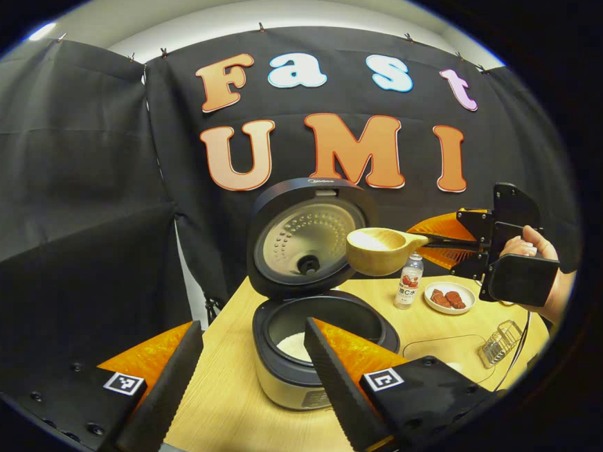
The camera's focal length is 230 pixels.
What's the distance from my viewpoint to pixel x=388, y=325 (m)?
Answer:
0.330 metres.
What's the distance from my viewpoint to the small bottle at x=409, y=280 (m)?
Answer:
0.577 metres.
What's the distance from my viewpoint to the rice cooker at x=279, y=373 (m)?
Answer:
0.237 metres.
